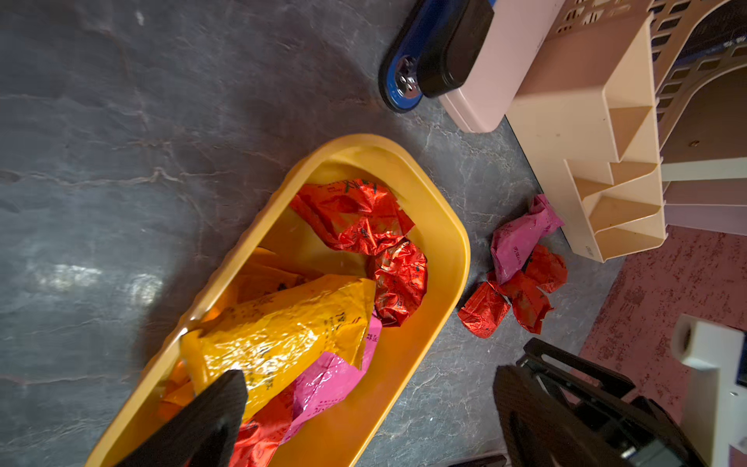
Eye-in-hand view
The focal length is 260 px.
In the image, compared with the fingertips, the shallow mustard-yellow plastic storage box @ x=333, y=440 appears lower.
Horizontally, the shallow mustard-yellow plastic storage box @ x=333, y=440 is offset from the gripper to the left.
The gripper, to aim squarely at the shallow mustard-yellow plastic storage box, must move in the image down.
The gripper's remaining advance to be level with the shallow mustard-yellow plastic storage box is 0.06 m.
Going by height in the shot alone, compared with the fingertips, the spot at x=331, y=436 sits lower.
